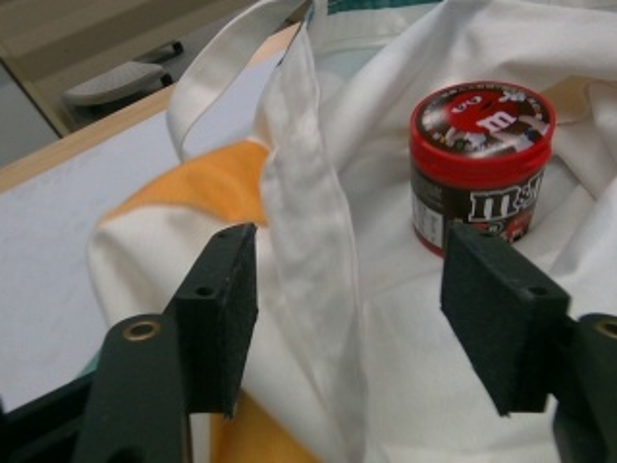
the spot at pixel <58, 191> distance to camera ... 36.3 centimetres
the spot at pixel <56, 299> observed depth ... 27.7 centimetres
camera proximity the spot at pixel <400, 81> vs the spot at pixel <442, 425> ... the spot at pixel <442, 425>
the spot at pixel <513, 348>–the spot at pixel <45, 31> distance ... 141.1 centimetres
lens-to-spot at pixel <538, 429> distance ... 15.8 centimetres
